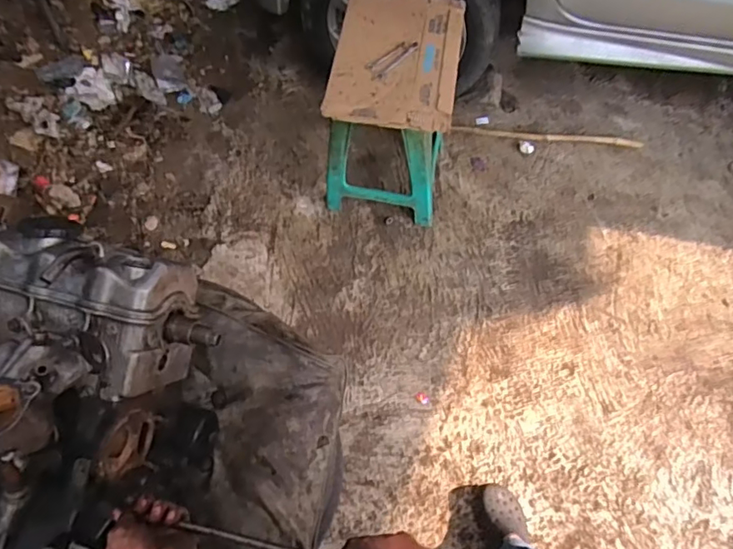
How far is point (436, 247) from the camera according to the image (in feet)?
5.11

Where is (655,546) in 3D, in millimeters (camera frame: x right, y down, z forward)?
(653, 615, 1201)

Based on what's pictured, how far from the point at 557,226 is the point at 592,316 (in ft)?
0.95

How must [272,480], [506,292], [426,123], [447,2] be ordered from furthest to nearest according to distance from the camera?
[506,292] → [447,2] → [426,123] → [272,480]

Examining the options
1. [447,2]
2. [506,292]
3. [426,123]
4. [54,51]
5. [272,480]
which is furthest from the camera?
[54,51]

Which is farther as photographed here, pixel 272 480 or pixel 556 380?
pixel 556 380

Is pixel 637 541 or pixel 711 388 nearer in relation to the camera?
pixel 637 541

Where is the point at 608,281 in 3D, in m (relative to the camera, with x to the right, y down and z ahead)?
(0.675, 0.020, 1.484)

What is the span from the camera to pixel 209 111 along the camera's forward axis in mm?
1695

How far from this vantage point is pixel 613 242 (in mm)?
1538

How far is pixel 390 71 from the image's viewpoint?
4.034 feet

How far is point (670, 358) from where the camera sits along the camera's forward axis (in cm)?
138.7

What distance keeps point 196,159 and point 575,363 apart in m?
1.25

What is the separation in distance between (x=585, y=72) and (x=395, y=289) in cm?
102.0

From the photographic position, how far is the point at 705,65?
4.655 feet

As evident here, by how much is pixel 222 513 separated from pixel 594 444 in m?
0.94

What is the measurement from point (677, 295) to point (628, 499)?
0.57m

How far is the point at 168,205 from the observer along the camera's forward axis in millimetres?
1582

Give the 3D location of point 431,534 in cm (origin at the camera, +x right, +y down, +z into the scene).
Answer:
(14.9, 60.2, 123.2)

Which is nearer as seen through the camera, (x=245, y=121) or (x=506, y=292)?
(x=506, y=292)

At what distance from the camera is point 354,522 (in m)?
1.24

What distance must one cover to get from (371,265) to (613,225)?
72.4 centimetres

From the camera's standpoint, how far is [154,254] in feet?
5.01
